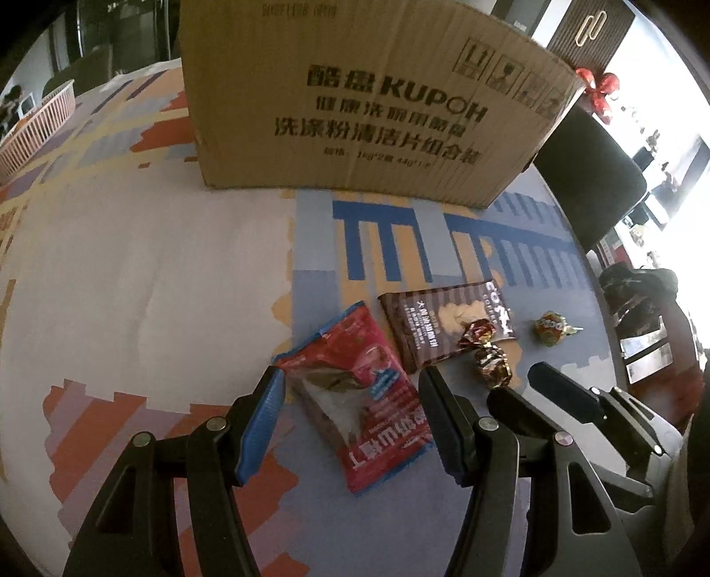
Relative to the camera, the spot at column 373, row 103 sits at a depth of 116mm.
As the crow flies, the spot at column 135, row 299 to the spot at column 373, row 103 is 174mm.
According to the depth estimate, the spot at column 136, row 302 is 124mm from the camera.
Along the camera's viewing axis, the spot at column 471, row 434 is 68mm out.
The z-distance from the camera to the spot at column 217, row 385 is 118mm.
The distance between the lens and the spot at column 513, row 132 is 126mm.
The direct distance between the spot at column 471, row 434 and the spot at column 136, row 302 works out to 176mm.
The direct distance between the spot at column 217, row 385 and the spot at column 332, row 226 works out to 116mm.
